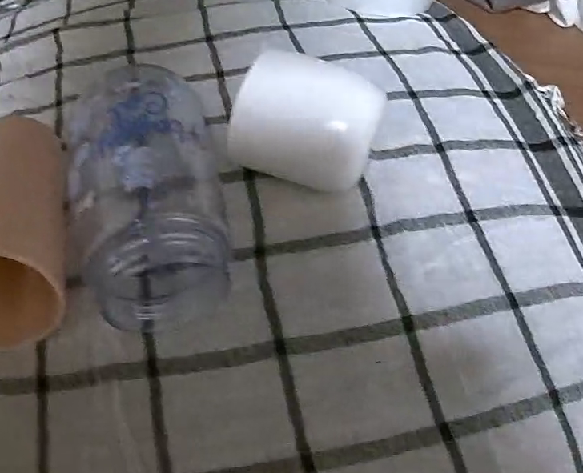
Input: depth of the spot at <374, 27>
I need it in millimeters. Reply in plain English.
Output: Looking through the camera, the spot at <374, 27> is about 380 mm away.
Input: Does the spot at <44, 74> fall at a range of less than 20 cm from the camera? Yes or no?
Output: No
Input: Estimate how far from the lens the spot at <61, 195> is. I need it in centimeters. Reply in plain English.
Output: Seen from the camera, the spot at <61, 195> lies at a depth of 22.0 cm.
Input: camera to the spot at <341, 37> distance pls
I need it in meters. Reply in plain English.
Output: The depth of the spot at <341, 37> is 0.366 m.
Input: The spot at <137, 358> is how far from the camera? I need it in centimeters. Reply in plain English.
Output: From where the picture was taken, the spot at <137, 358> is about 20.9 cm away.
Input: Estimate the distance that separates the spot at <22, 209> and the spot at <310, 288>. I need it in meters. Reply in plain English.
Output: The direct distance between the spot at <22, 209> and the spot at <310, 288> works out to 0.136 m.
